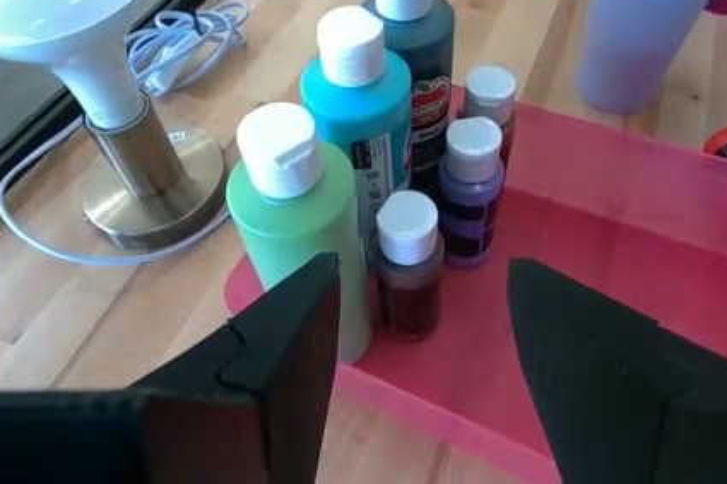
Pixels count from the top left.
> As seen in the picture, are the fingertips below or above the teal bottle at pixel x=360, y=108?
The fingertips appear below the teal bottle at pixel x=360, y=108 in the picture.
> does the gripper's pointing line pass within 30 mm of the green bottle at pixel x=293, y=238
no
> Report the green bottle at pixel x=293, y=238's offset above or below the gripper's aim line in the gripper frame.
The up/down move of the end effector in its own frame that lines it up with the green bottle at pixel x=293, y=238 is 31 mm down.
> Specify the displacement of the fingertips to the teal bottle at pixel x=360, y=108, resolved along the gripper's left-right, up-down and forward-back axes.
17 mm left, 5 mm up and 130 mm forward, gripper frame.
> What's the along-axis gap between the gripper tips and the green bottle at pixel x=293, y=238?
81 mm from the fingertips.
